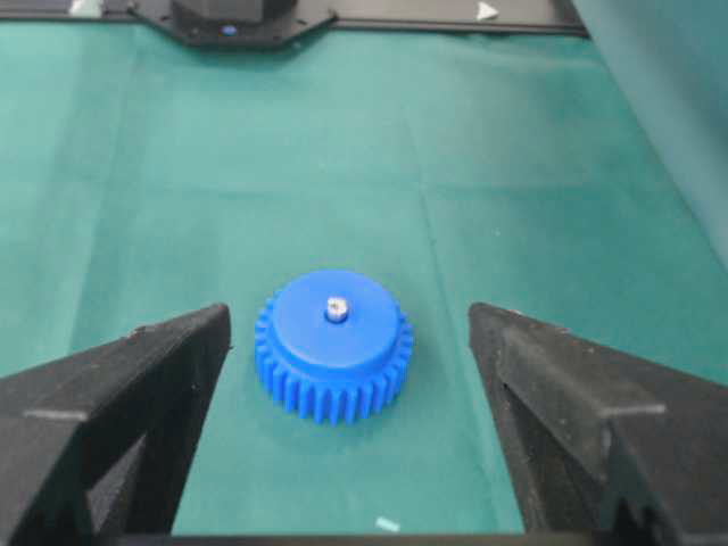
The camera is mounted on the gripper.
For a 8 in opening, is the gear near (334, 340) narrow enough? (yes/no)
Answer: yes
